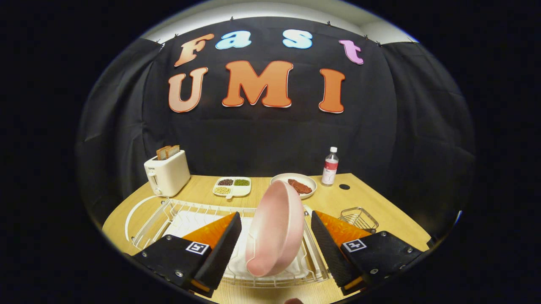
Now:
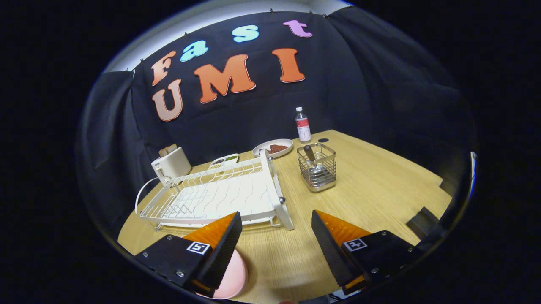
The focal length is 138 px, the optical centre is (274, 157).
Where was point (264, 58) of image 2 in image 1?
[310, 74]
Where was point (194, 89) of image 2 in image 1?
[219, 85]
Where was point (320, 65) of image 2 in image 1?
[361, 100]
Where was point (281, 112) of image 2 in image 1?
[307, 143]
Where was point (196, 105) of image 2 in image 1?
[215, 105]
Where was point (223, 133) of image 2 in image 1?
[235, 147]
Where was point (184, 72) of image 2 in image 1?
[214, 61]
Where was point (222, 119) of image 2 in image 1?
[240, 131]
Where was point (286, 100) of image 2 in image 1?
[316, 131]
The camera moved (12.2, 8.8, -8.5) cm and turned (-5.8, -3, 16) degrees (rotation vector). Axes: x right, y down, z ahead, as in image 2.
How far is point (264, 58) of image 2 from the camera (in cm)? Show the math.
Match in image 1: (310, 74)
Lens distortion: too large to triangulate
Depth ≈ 60.2 cm
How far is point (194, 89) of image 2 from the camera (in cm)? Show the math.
Match in image 1: (219, 85)
Lens distortion: too large to triangulate
Depth ≈ 63.2 cm
